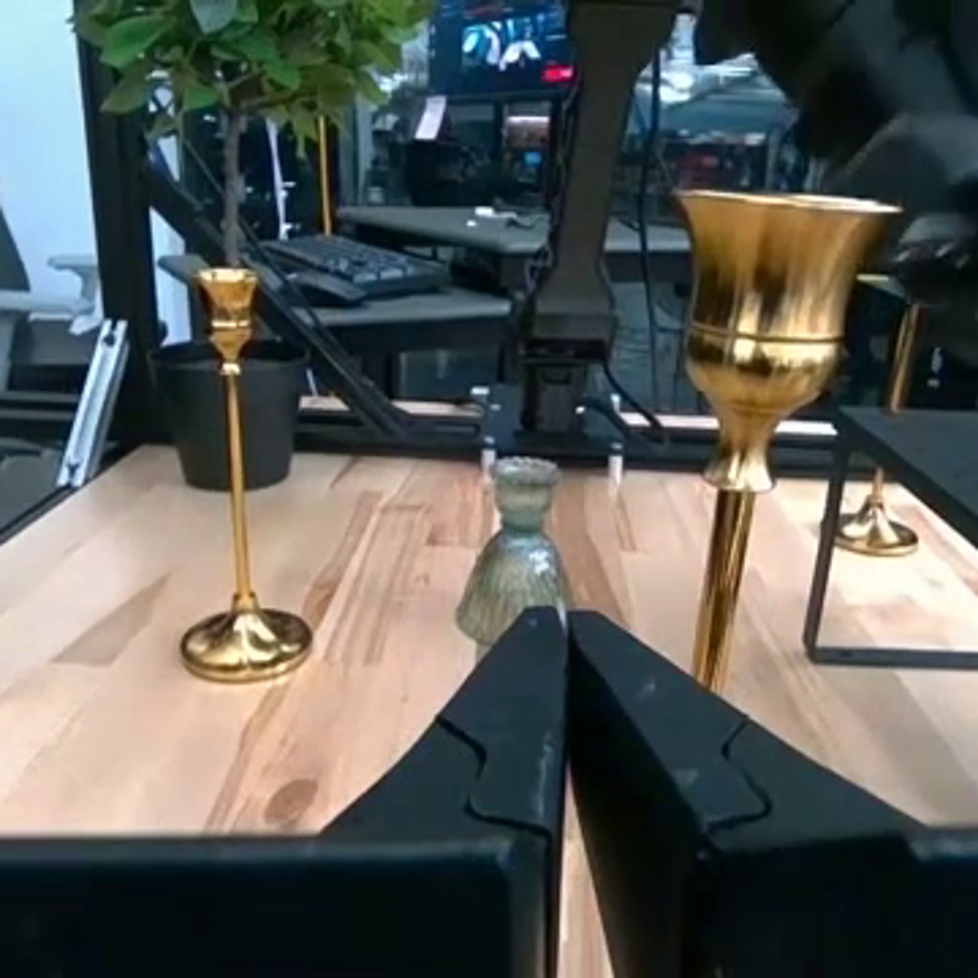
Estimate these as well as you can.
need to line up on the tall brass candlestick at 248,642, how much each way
Left: 13.8 cm and down: 17.5 cm
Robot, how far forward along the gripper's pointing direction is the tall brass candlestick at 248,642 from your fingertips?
30.0 cm
